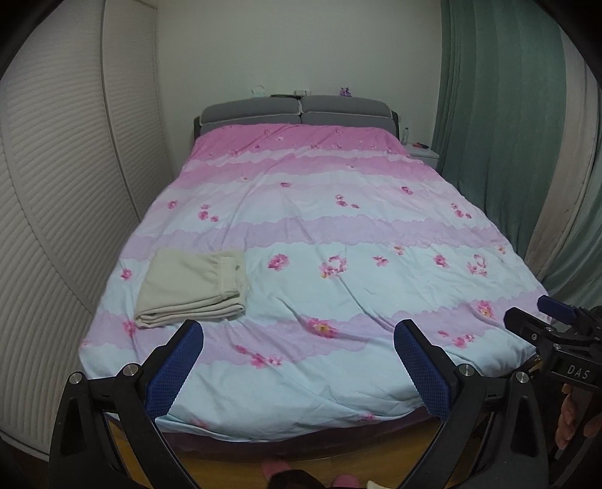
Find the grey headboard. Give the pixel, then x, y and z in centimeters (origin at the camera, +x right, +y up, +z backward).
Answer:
(297, 109), at (-0.4, 127.3, -172.6)

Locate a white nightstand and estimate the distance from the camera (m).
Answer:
(423, 152), 2.061 m

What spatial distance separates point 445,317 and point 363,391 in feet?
1.06

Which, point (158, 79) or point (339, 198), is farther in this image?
point (158, 79)

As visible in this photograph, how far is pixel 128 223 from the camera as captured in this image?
1.40m

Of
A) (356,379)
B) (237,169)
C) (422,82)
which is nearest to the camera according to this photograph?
(356,379)

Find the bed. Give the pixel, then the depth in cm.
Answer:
(376,233), 76.8 cm

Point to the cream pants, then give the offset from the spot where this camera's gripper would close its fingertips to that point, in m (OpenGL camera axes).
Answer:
(192,287), offset (-0.275, -0.049, -0.426)

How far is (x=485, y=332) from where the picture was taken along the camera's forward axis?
47.5cm

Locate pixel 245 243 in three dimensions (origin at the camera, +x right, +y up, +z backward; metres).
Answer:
(-0.171, 0.042, -0.748)

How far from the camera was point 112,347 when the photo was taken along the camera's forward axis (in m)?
0.40

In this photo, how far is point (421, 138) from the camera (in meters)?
2.13

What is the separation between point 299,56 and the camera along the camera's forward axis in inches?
60.92

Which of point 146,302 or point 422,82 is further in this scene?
point 422,82

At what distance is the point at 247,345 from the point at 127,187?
160.4 centimetres

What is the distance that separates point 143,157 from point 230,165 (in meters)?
1.02

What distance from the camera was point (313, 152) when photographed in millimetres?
1307

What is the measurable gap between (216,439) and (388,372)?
1.451 feet

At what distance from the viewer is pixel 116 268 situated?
0.65m

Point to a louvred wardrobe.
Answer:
(56, 188)

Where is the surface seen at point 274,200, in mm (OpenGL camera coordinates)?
(-92, 214, -882)

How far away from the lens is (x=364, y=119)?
174.5 cm
